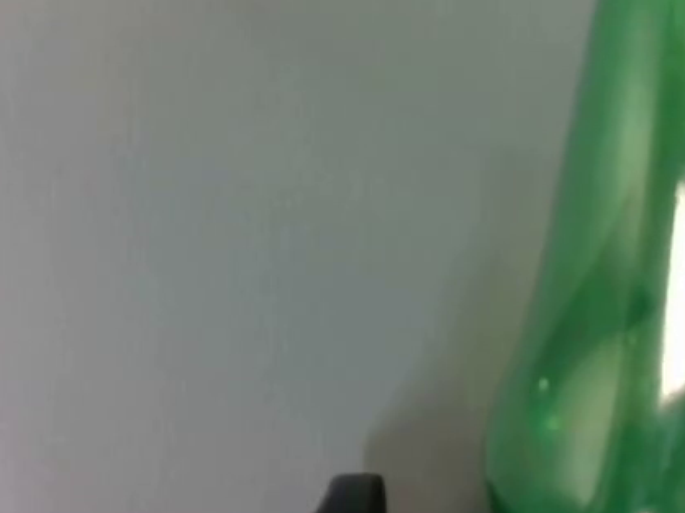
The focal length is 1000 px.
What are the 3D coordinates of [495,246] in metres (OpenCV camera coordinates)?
(0.018, -0.001, 0.115)

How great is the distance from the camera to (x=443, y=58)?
0.111 m

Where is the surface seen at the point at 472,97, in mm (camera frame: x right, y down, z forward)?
(15, -18, 112)

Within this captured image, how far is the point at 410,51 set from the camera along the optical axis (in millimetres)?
111

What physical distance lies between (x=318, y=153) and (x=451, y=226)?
0.68 inches

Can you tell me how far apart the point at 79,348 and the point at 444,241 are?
44 mm

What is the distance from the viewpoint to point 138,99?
0.371 feet

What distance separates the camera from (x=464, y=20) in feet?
0.361

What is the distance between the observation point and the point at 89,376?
0.120m

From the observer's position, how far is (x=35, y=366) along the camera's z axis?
120 millimetres

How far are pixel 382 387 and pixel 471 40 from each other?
4.1cm

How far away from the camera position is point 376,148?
0.113 metres

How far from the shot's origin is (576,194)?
0.114 metres

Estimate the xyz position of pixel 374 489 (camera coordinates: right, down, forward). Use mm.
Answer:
(4, 26, 112)

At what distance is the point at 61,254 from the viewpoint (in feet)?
0.384

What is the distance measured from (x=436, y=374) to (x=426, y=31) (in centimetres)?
4.0
